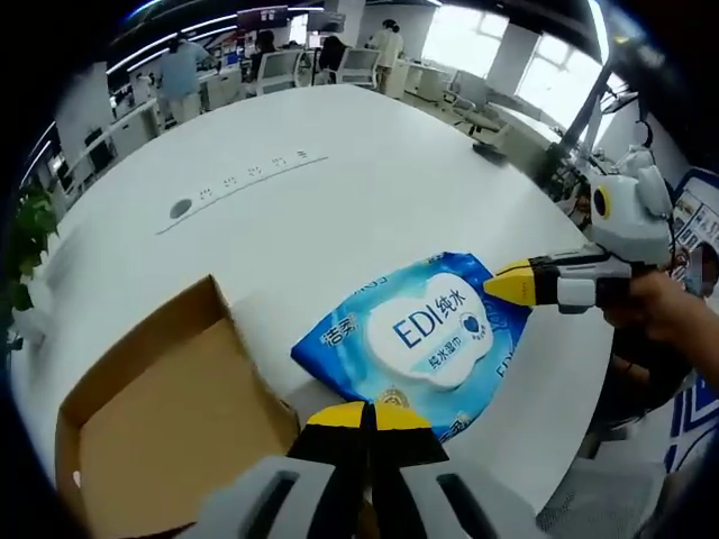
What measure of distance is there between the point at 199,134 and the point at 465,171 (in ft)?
2.098

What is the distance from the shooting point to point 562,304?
135 millimetres

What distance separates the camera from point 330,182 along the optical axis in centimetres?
30.4

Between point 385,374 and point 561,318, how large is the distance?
0.962ft

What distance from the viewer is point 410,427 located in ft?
0.276

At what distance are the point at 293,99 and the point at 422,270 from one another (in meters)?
0.723

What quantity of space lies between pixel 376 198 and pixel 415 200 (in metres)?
0.055

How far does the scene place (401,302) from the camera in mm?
141

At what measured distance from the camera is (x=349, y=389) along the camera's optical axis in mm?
111

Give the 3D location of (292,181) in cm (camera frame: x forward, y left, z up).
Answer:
(29.6, 11.0, 15.8)

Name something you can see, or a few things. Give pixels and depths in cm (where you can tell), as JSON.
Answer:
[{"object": "table", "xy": [337, 213], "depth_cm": 27.3}, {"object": "open box", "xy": [169, 414]}]

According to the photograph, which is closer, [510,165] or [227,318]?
[227,318]

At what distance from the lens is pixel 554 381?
0.672ft

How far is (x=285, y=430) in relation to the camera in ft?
0.493

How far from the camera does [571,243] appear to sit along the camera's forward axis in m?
0.358

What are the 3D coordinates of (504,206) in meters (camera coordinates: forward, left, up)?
(0.354, -0.241, 0.156)

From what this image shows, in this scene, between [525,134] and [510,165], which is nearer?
[510,165]

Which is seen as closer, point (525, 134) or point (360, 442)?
point (360, 442)
